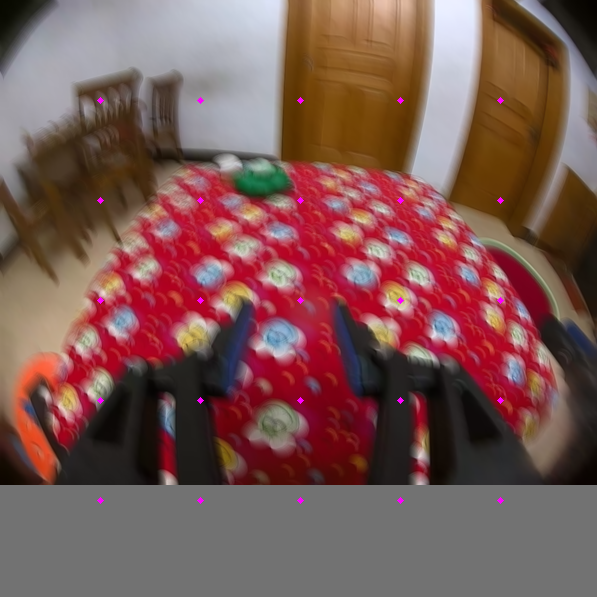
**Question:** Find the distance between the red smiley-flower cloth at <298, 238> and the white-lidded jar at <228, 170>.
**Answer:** 19.1 centimetres

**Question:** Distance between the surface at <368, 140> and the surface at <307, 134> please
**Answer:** 50.1 centimetres

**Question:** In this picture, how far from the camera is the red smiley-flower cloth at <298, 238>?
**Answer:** 28.1 centimetres

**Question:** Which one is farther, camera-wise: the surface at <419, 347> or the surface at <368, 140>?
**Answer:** The surface at <368, 140>

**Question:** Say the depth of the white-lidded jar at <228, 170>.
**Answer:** 36.8 centimetres

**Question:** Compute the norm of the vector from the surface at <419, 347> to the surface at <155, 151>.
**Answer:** 254.4 centimetres

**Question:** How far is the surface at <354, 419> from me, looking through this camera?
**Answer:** 12.7 centimetres

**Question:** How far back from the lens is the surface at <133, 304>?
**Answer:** 18.8 centimetres

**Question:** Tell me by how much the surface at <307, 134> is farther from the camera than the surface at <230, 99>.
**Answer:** 24.1 centimetres

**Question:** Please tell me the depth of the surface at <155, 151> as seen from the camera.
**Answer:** 188.4 centimetres

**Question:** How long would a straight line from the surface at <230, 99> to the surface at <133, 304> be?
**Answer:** 180.8 centimetres

